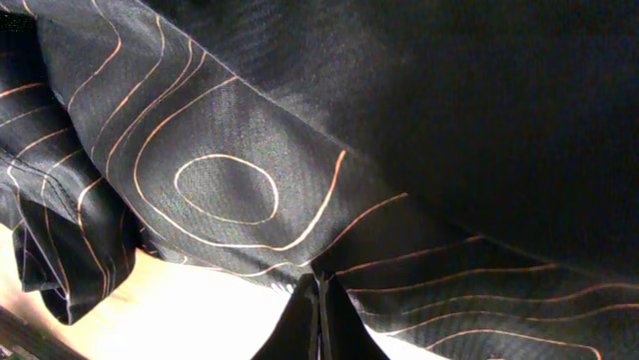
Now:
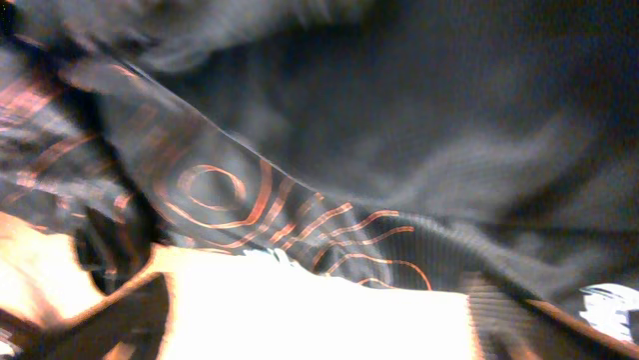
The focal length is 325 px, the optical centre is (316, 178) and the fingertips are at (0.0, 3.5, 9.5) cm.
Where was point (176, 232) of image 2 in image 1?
[162, 245]
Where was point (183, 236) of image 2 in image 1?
[173, 251]
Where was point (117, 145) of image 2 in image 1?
[67, 106]
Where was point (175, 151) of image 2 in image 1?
[156, 117]
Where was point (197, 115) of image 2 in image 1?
[195, 53]
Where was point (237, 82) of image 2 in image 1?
out of view
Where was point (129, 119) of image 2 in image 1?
[78, 61]
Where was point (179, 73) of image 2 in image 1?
out of view
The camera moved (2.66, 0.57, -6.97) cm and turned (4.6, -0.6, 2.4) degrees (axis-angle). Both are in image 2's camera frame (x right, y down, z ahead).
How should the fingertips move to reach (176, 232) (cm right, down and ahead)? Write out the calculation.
Same point in image 1: (162, 245)
Lens distortion: small
Corrected for the turn = (162, 245) rotated by (-4.6, 0.6, -2.4) degrees = (167, 279)
Disparity in y = 279 - 232 = 47 px
Pixels from centre = 279 - 178 = 101 px
Depth = (focal length · move down - pixels from centre · move ahead) / disparity = (325 · 0.57 - 101 · (-6.97)) / 47 = (185.25 - (-703.97)) / 47 = 889.22 / 47 = 18.9 cm
Right of the camera = (x - centre x) · depth / focal length = (176 - 316) · 18.9 / 325 = -8.1 cm
Down from the camera = (y - centre y) · depth / focal length = (232 - 178) · 18.9 / 325 = 3.1 cm
Offset = (right, down, depth) - fingertips = (-8.1, 3.1, 18.9) - (0.0, 3.5, 9.5) = (-8.1, -0.4, 9.4) cm
Is that point where the fingertips would close? no
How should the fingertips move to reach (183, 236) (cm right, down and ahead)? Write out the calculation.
Same point in image 1: (173, 251)
Lens distortion: small
Corrected for the turn = (173, 251) rotated by (-4.6, 0.6, -2.4) degrees = (178, 285)
Disparity in y = 285 - 236 = 49 px
Pixels from centre = 285 - 178 = 107 px
Depth = (focal length · move down - pixels from centre · move ahead) / disparity = (325 · 0.57 - 107 · (-6.97)) / 49 = (185.25 - (-745.79)) / 49 = 931.04 / 49 = 19.0 cm
Right of the camera = (x - centre x) · depth / focal length = (183 - 316) · 19.0 / 325 = -7.8 cm
Down from the camera = (y - centre y) · depth / focal length = (236 - 178) · 19.0 / 325 = 3.4 cm
Offset = (right, down, depth) - fingertips = (-7.8, 3.4, 19.0) - (0.0, 3.5, 9.5) = (-7.8, -0.1, 9.5) cm
Is that point where the fingertips would close? no
